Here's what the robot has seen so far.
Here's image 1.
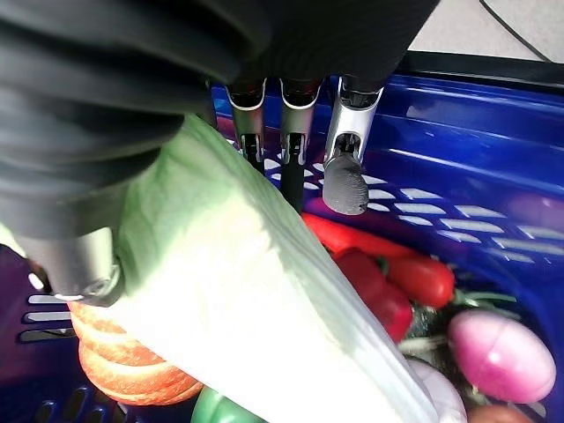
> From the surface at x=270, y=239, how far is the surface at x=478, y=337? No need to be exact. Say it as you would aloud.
Twenty-one centimetres
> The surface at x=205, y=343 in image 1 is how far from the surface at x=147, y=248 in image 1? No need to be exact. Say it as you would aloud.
Four centimetres
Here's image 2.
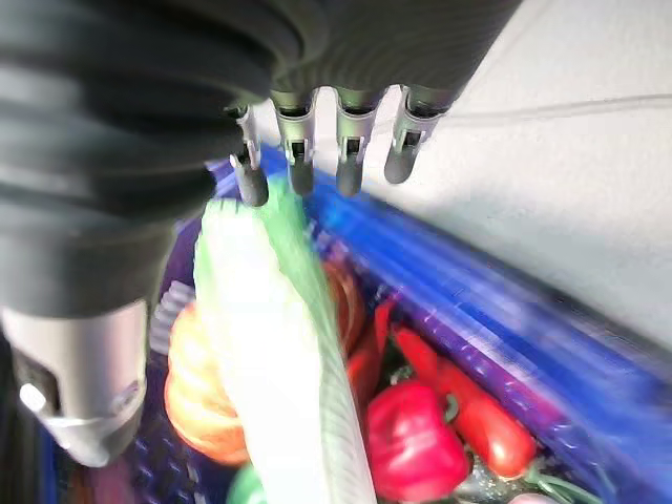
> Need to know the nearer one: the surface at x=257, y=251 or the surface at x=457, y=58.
The surface at x=457, y=58
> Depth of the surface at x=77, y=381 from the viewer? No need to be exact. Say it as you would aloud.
Six centimetres
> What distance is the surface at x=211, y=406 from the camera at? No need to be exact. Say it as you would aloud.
Thirty-one centimetres
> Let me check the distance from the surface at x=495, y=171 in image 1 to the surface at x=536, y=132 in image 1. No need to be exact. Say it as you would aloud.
Three centimetres
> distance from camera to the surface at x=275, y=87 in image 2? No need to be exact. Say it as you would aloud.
Nine centimetres
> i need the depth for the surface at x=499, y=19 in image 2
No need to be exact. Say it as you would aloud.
Seven centimetres
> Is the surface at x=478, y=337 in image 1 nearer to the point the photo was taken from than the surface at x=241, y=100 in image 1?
No
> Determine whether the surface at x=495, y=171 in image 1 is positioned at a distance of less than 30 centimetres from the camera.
Yes
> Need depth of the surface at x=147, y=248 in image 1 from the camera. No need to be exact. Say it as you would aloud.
Nine centimetres
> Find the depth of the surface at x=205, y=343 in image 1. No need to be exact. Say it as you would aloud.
Ten centimetres
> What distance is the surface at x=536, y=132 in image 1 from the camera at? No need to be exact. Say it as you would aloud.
Twelve centimetres
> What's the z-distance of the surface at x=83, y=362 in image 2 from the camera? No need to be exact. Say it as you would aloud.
Six centimetres
